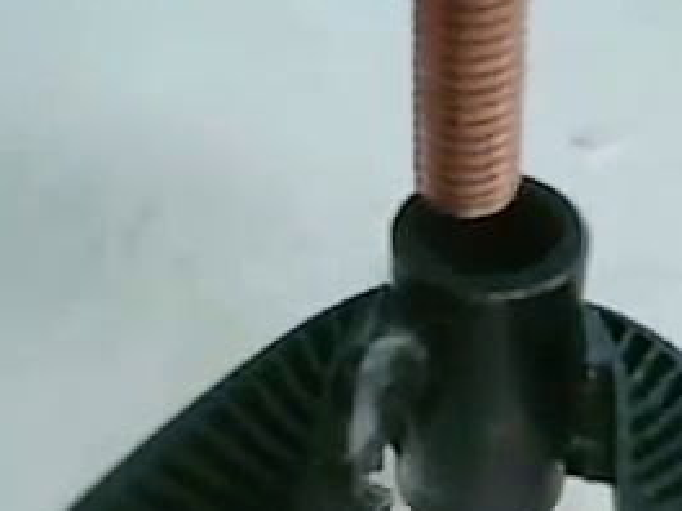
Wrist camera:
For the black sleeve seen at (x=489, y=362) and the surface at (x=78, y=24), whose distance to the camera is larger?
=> surface at (x=78, y=24)
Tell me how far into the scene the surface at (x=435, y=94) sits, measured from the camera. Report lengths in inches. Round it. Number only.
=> 4
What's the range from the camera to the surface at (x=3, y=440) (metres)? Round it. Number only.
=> 0.28
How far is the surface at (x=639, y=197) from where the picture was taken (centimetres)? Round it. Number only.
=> 34
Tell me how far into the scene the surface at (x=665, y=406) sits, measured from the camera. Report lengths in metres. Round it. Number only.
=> 0.11
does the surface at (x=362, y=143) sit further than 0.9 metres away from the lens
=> No.
